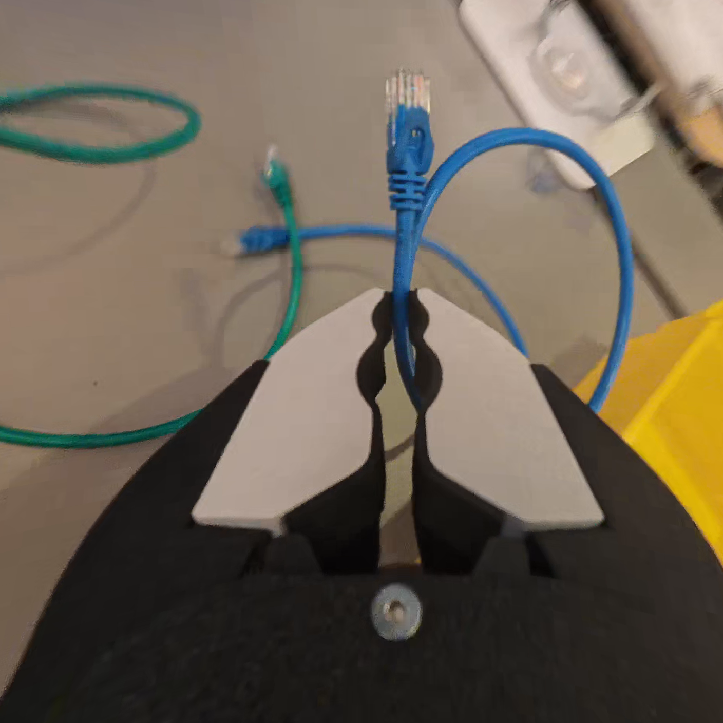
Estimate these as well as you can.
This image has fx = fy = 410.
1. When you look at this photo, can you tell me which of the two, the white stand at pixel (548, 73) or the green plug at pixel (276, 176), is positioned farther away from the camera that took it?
The more distant is the white stand.
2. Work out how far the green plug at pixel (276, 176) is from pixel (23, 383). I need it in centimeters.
Just about 17.5 cm.
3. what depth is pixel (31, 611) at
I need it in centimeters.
It's about 21.2 cm away.
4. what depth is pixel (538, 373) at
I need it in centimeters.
Maybe 9.0 cm.
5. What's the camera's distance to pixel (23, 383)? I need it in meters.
It's 0.223 m away.
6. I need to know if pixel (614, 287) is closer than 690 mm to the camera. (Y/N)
Y
